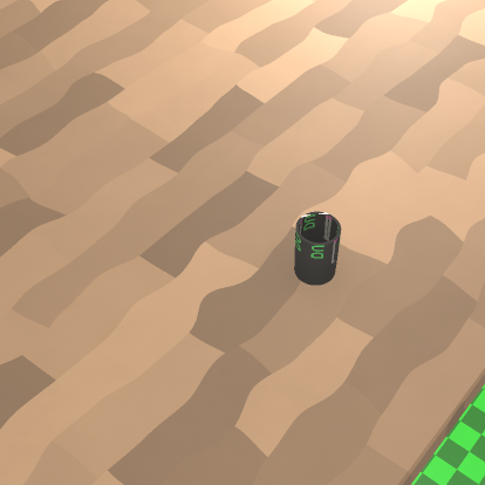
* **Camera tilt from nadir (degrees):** 42
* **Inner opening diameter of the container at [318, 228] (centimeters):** 2.9
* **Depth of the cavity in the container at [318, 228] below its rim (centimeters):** 4.3
